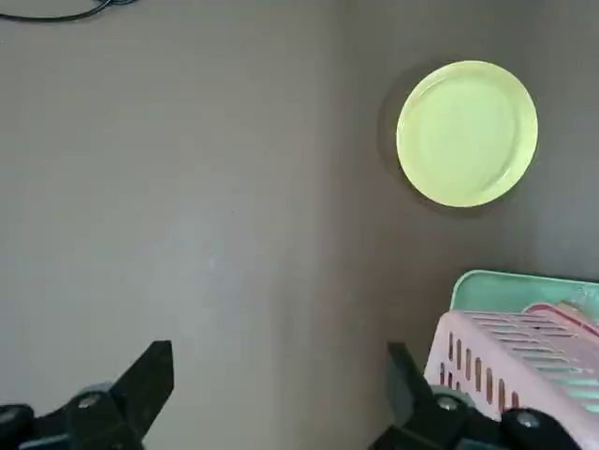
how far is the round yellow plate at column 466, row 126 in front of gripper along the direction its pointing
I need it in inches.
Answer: Close to 13.9in.
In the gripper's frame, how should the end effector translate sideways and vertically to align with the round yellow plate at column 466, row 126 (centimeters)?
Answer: It's 22.4cm to the right and 14.7cm up.
